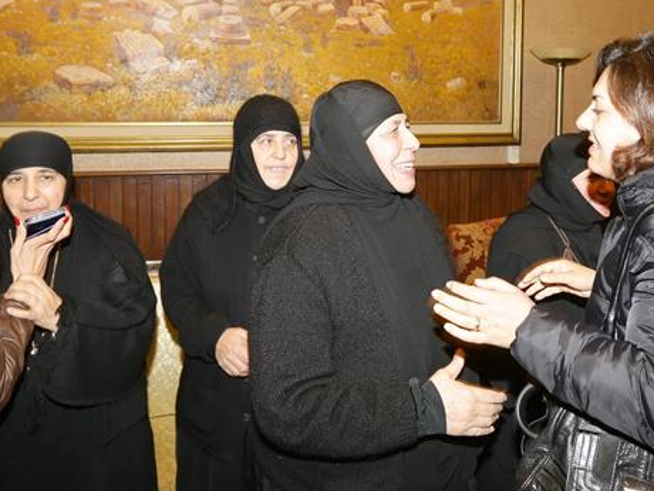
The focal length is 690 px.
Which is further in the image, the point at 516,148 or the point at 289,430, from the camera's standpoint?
the point at 516,148

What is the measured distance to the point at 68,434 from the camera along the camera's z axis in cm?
210

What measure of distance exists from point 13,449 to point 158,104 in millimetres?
2737

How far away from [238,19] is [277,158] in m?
2.27

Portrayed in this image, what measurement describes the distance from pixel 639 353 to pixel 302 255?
657 mm

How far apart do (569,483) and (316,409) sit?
0.48m

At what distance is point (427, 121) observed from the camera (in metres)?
5.02

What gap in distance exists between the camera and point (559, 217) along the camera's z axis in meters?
2.27

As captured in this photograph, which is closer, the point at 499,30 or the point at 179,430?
the point at 179,430

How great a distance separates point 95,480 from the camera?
84.1 inches

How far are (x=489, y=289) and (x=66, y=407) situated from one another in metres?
1.43

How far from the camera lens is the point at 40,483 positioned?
2.04m

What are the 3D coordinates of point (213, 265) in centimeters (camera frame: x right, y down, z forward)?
(-41, 7, 243)

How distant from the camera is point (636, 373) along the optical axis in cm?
114

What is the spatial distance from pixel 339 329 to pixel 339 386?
0.12m

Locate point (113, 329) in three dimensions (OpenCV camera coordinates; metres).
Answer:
(-0.69, 0.27, 2.16)

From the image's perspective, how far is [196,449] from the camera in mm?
2390

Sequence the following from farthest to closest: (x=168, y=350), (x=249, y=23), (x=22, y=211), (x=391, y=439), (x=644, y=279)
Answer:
(x=249, y=23) → (x=168, y=350) → (x=22, y=211) → (x=391, y=439) → (x=644, y=279)

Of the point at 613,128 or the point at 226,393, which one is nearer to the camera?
the point at 613,128

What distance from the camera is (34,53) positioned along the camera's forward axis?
398 centimetres

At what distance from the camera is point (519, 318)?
1292mm

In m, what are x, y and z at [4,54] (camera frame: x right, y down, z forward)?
(-1.90, -1.12, 3.90)

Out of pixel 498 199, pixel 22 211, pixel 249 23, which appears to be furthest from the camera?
pixel 498 199
